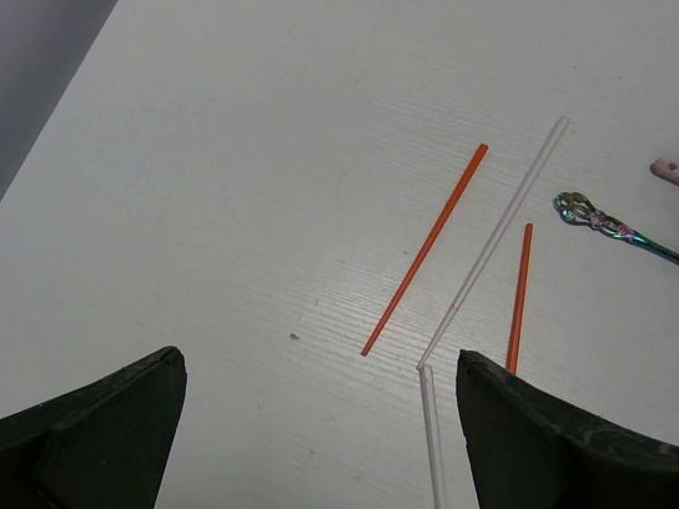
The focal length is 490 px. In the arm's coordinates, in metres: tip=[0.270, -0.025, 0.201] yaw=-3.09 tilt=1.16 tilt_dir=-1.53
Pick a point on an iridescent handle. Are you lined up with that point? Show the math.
Iridescent handle: at (577, 211)
Going straight down, the gripper lands at: (319, 405)
Error right in the picture ≈ 0.192 m
Error up in the picture ≈ 0.144 m
Picture right, in the arm's axes = (cos(yaw), sin(yaw)) = (cos(-3.09), sin(-3.09)) = (-0.999, -0.052)
Picture up, in the arm's axes = (-sin(yaw), cos(yaw)) = (0.052, -0.999)
Move = error right × picture right + error up × picture up = 0.192 × (-0.999, -0.052) + 0.144 × (0.052, -0.999) = (-0.184, -0.154) m
Goal = tip + move = (0.270, -0.025) + (-0.184, -0.154) = (0.086, -0.179) m
Length of the move = √((-0.184)² + (-0.154)²) = 0.240 m
Lined up (within 0.02 m)? 0.240 ≥ 0.02, so no
